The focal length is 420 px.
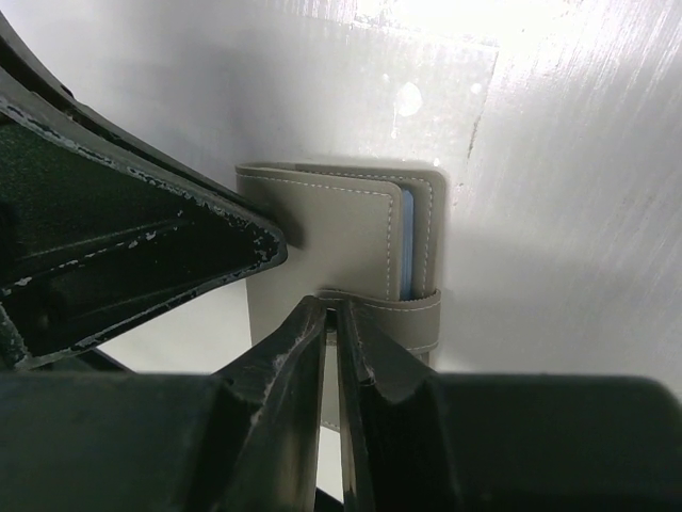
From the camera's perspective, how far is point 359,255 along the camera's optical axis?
146mm

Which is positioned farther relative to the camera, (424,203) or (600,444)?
(424,203)

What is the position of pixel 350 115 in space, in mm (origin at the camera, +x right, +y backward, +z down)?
(4, -149, -49)

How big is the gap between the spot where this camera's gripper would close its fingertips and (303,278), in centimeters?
1.9

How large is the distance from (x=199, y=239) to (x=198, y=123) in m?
0.074

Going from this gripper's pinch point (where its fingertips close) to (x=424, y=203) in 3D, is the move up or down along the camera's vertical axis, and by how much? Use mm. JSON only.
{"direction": "up", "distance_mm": 35}

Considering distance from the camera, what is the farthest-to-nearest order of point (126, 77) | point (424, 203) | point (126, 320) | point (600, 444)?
1. point (126, 77)
2. point (424, 203)
3. point (126, 320)
4. point (600, 444)

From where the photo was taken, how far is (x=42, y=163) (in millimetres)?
105

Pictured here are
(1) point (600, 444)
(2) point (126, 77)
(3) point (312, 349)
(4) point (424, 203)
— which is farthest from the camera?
(2) point (126, 77)

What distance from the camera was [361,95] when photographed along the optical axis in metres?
0.145

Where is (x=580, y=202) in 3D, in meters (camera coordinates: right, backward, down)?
(0.073, -0.125, -0.015)

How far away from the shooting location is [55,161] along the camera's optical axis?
0.106 m

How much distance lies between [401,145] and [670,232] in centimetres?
8.3

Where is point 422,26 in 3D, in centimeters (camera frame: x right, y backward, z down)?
(2.6, -12.9, -7.0)

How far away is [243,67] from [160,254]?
0.083 metres

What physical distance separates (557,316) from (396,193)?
0.068 m

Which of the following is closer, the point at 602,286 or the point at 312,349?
the point at 312,349

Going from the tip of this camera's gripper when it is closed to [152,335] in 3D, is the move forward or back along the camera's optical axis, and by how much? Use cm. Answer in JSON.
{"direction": "forward", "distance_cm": 9.7}

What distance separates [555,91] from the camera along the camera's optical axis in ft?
0.389

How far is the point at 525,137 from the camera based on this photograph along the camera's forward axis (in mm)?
126

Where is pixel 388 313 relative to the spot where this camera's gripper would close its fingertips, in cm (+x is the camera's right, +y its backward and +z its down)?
(2.0, 0.3, 0.2)

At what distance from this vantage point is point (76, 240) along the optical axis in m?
0.115

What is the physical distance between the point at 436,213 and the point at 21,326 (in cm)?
12.6

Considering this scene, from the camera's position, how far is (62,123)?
4.07 inches

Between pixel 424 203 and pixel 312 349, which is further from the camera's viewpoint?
pixel 424 203

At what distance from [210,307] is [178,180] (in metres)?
0.106

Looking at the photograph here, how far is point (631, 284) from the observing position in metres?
0.125
